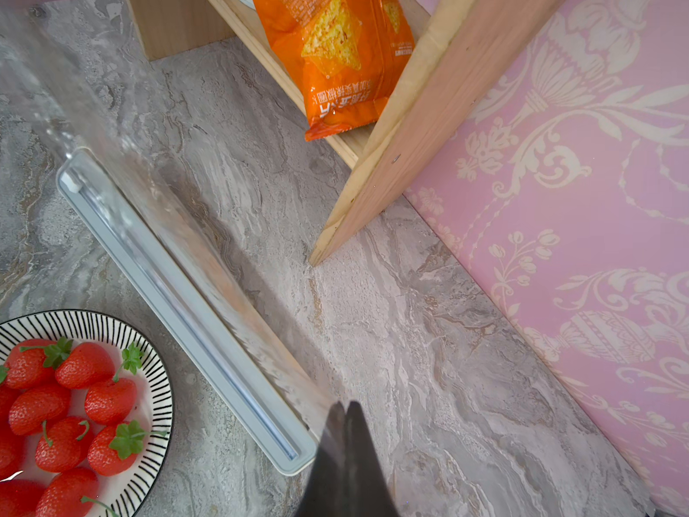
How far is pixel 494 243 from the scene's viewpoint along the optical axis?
1.438ft

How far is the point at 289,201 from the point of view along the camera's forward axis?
43.1cm

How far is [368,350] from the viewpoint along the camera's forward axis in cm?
39.6

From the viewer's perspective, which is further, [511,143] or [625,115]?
[511,143]

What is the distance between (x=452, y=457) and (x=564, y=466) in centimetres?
18.8

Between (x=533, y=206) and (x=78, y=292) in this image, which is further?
(x=533, y=206)

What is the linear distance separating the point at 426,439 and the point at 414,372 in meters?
0.076

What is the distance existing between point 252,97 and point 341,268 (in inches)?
11.88

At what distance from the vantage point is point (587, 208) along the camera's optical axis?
326mm

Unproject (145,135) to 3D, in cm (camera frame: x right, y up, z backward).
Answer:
(-27.5, 15.8, -39.6)

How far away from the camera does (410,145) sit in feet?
0.798

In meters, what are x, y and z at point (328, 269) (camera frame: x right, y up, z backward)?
(-0.023, -0.014, -0.417)

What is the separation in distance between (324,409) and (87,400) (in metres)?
0.221

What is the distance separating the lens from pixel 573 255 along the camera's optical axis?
14.31 inches

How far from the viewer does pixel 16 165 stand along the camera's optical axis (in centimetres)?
33.7

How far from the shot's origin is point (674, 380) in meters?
0.355

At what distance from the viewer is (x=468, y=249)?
48.0cm

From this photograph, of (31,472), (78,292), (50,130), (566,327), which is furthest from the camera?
(566,327)

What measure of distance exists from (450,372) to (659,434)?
0.948ft

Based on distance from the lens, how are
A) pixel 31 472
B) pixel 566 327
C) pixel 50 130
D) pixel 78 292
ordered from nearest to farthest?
1. pixel 31 472
2. pixel 78 292
3. pixel 50 130
4. pixel 566 327

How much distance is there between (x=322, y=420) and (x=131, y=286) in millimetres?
259

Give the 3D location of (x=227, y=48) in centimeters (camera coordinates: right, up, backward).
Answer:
(-19.9, 33.2, -48.7)

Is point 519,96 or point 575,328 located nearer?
point 519,96
